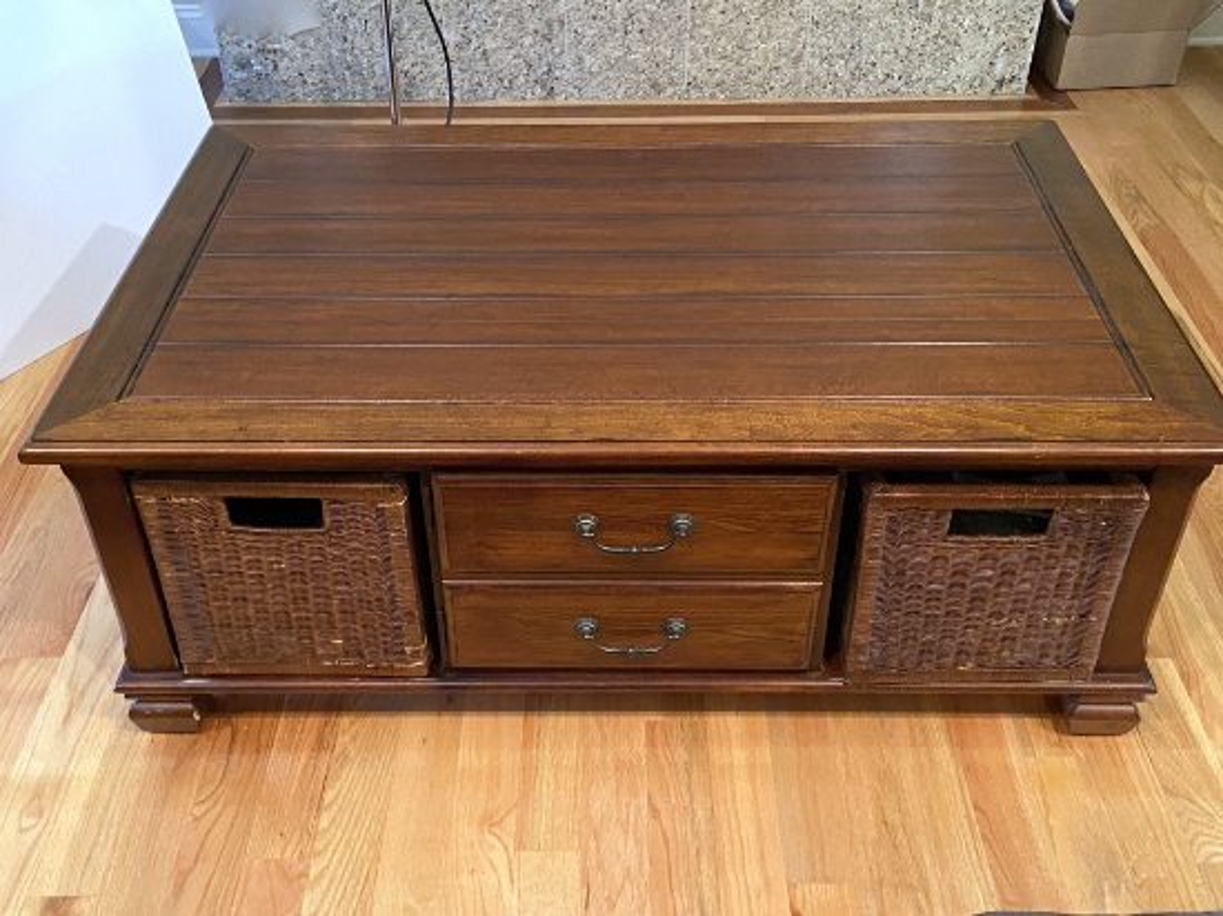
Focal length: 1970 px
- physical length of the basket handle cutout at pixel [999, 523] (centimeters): 11.6
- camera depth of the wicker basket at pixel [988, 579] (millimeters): 2147
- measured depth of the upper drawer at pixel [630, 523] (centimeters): 212.3
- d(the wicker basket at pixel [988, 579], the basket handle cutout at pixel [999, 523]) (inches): 2.6
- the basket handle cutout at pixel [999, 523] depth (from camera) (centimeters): 216.7
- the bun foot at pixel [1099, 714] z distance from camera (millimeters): 2288
